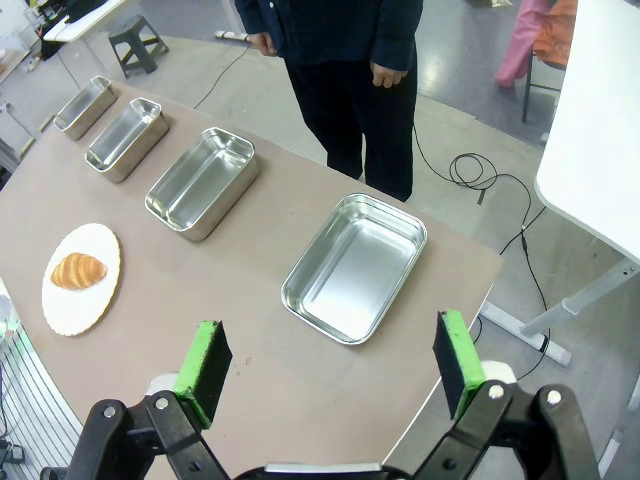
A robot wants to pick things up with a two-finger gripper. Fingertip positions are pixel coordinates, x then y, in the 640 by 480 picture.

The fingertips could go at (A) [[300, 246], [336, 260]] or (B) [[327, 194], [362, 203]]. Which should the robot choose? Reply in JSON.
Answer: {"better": "A", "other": "finger_hits_object"}

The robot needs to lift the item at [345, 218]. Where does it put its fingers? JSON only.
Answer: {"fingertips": [[290, 261], [349, 242]]}

